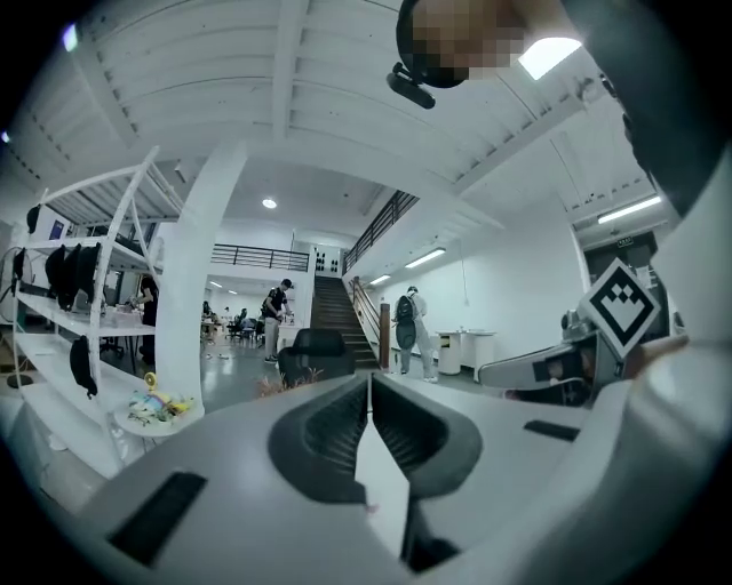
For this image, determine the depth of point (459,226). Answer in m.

2.737 meters.

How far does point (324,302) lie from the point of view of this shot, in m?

4.569 meters.

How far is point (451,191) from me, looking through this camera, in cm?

177.2 centimeters.

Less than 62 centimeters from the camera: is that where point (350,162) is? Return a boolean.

False

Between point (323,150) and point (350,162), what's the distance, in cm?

28.0 centimeters.

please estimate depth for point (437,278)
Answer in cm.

372.8 centimeters.

